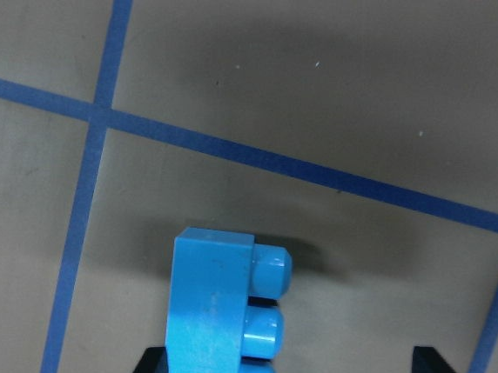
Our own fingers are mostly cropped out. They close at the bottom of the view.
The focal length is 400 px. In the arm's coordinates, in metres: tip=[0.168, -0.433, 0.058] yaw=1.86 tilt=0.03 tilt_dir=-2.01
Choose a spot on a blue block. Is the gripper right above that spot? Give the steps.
Blue block: pixel (221, 269)
Where the gripper would land: (287, 302)
Offset right in the picture ≈ -0.032 m
Offset up in the picture ≈ 0.027 m
Picture right, in the arm's axes = (cos(yaw), sin(yaw)) = (cos(1.86), sin(1.86)) = (-0.285, 0.958)
Picture up, in the arm's axes = (-sin(yaw), cos(yaw)) = (-0.958, -0.285)
Move = offset right · picture right + offset up · picture up = -0.032 · (-0.285, 0.958) + 0.027 · (-0.958, -0.285) = (-0.017, -0.038) m
New position = tip + move = (0.168, -0.433) + (-0.017, -0.038) = (0.151, -0.471) m
Length of the move = √((-0.017)² + (-0.038)²) = 0.042 m
Lined up (within 0.02 m)? 0.042 ≥ 0.02, so no
